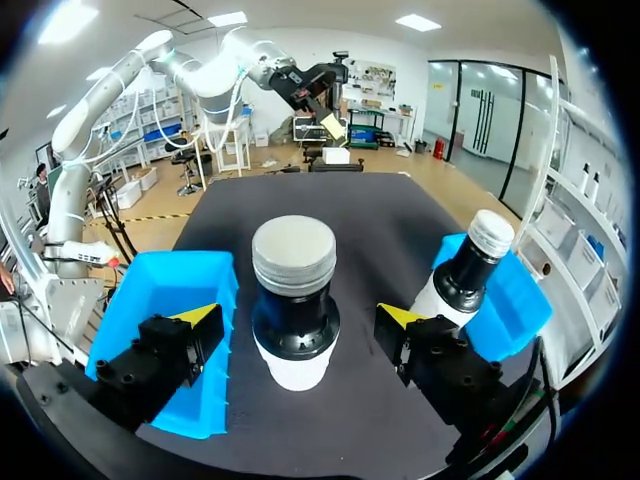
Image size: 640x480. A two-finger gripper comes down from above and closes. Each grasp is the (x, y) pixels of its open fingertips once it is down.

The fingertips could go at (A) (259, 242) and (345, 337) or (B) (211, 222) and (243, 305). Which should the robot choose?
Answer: A

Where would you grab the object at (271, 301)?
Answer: [[237, 295], [352, 289]]

